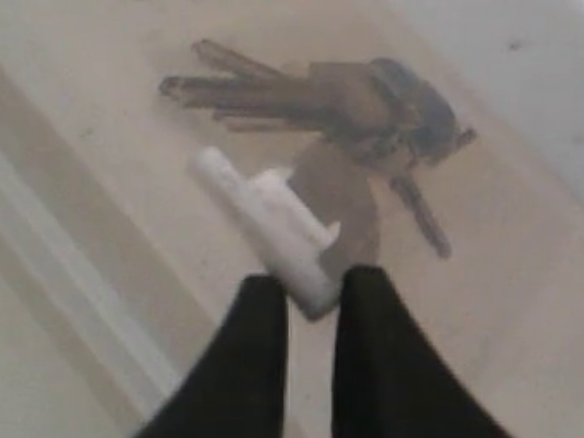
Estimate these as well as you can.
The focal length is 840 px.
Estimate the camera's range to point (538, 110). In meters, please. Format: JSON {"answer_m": 0.098}
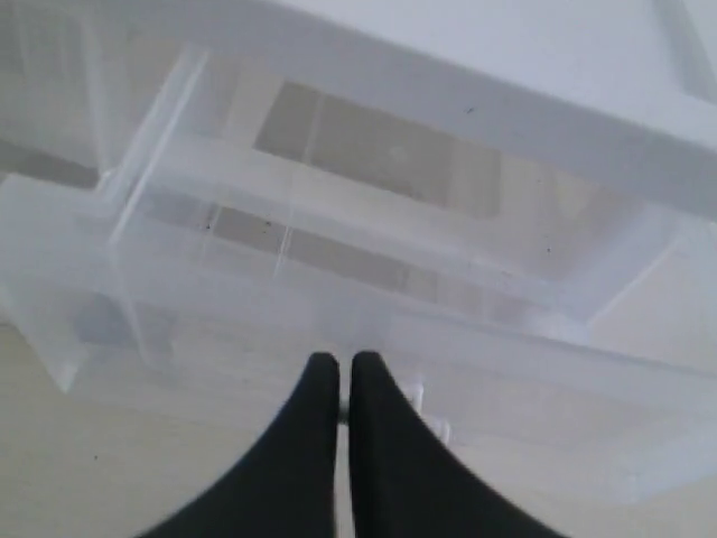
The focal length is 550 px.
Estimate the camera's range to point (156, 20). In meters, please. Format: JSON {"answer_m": 0.127}
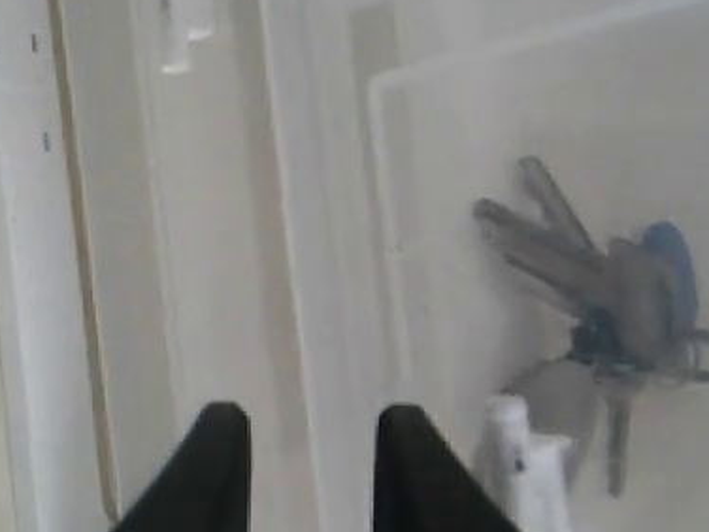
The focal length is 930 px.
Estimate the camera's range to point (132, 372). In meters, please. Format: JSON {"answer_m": 0.276}
